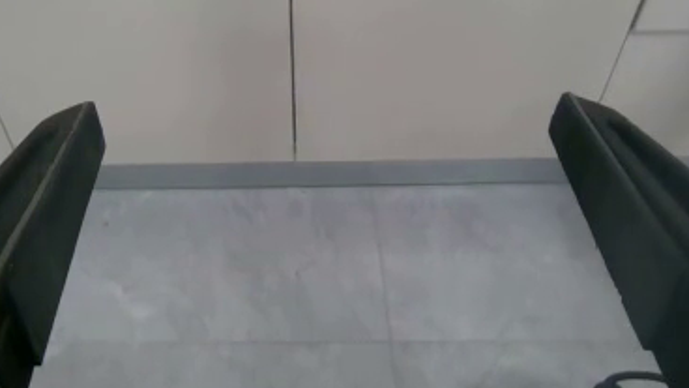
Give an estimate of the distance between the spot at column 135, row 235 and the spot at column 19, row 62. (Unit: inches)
12.6 inches

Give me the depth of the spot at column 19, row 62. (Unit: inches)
28.1 inches

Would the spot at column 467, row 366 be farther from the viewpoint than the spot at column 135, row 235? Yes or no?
no

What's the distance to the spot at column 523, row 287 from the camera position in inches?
34.9 inches

